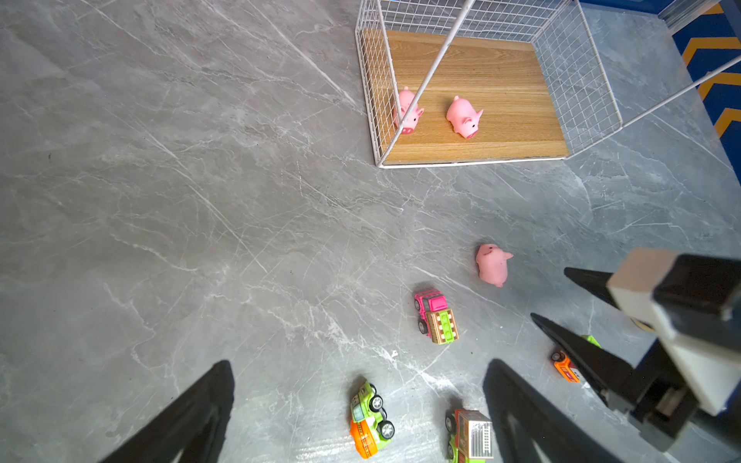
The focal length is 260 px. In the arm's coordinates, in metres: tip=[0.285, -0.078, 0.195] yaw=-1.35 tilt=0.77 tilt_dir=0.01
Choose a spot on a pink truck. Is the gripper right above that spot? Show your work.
Pink truck: pixel (436, 322)
Spot straight below the gripper: (321, 332)
Error right in the image ~ 0.112 m
Error up in the image ~ 0.010 m
Image right, in the arm's axes = (cos(yaw), sin(yaw)) = (cos(-1.35), sin(-1.35)) = (0.219, -0.976)
Image up, in the arm's axes = (-sin(yaw), cos(yaw)) = (0.976, 0.219)
Move = error right * image right + error up * image up = 0.112 * (0.219, -0.976) + 0.010 * (0.976, 0.219) = (0.034, -0.107) m
New position = tip + move = (0.285, -0.078) + (0.034, -0.107) = (0.319, -0.185) m
Distance to move = sqrt(0.034**2 + (-0.107)**2) = 0.112 m
Lined up (within 0.02 m)? 0.112 >= 0.02, so no
